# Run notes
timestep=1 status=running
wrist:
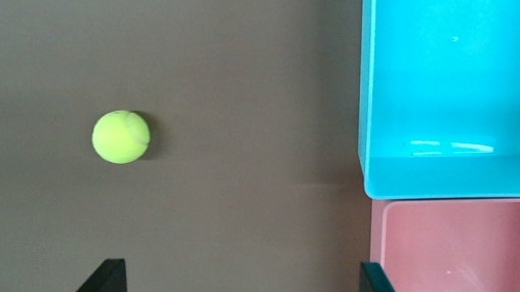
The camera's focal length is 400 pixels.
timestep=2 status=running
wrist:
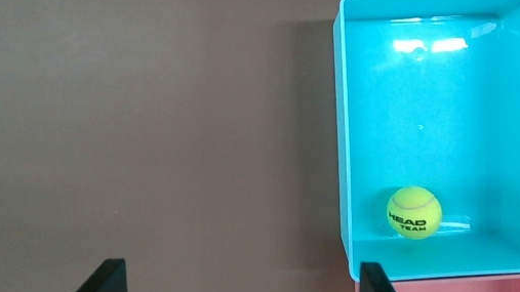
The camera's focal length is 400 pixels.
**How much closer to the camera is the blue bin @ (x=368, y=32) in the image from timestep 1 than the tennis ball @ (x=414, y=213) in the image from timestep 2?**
77 millimeters.

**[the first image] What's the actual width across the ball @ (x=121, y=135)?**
68 millimeters.

